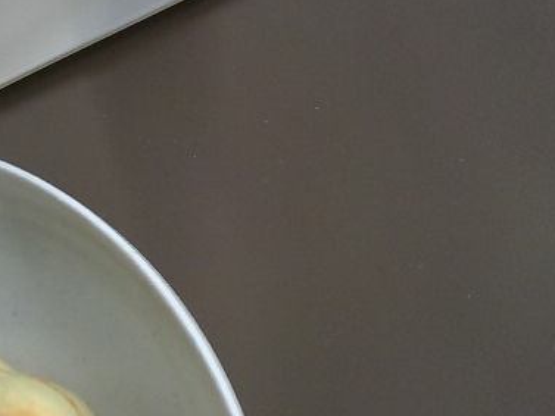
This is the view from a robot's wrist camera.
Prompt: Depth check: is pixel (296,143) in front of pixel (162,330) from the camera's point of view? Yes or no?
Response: no

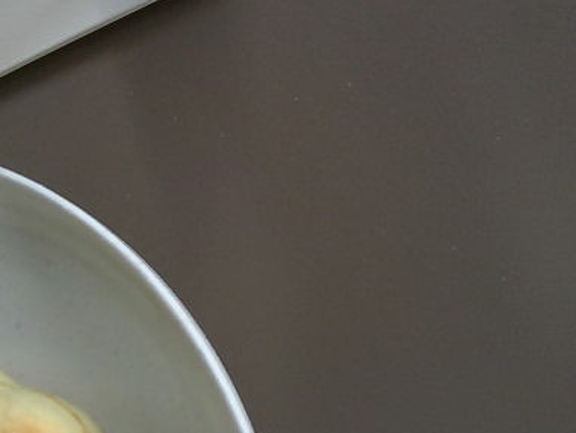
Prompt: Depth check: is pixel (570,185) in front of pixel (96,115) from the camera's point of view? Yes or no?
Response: yes

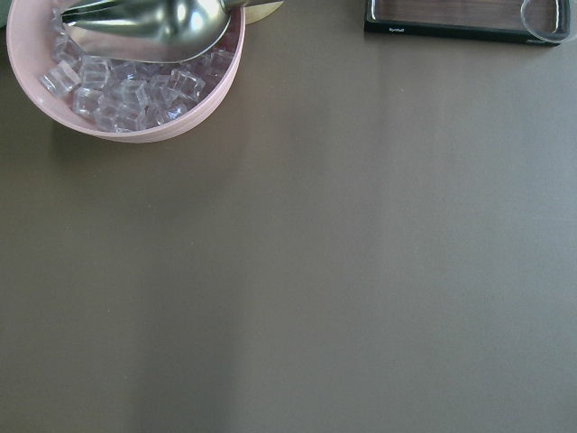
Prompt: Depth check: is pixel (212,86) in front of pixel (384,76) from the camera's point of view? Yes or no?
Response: yes

